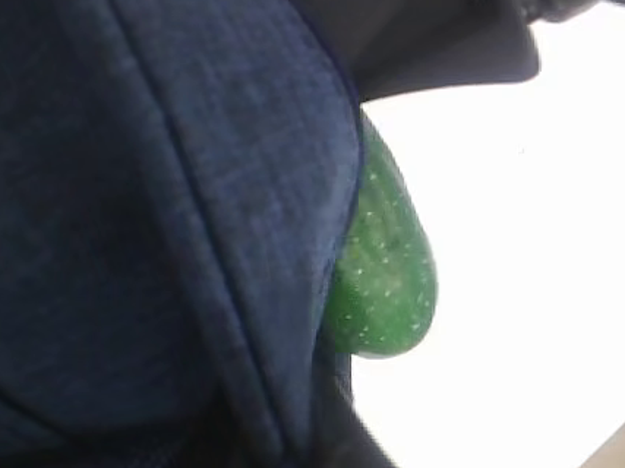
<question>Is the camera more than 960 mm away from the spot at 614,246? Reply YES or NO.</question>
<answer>NO</answer>
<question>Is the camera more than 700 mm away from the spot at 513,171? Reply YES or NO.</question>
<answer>NO</answer>
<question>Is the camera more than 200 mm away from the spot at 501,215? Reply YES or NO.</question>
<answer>YES</answer>
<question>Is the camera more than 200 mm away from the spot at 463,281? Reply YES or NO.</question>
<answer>YES</answer>
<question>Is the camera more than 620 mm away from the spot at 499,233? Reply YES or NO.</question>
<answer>NO</answer>
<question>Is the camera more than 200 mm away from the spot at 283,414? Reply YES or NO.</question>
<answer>NO</answer>
